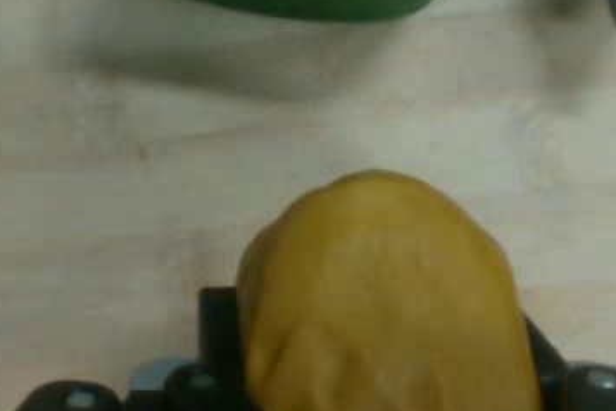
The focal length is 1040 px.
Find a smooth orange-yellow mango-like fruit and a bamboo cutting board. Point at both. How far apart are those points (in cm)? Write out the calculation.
Smooth orange-yellow mango-like fruit: pixel (385, 341), depth ≈ 14.2 cm
Bamboo cutting board: pixel (90, 133), depth ≈ 26.7 cm
Offset across the image ≈ 5.9 cm
Depth offset = 26.7 - 14.2 = 12.5 cm
Straight-line distance = sqrt(offset across the image^2 + depth offset^2) = sqrt(5.9^2 + 12.5^2) = 13.8 cm
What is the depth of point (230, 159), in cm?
26.5
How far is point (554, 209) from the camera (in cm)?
26.0
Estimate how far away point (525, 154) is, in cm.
26.3
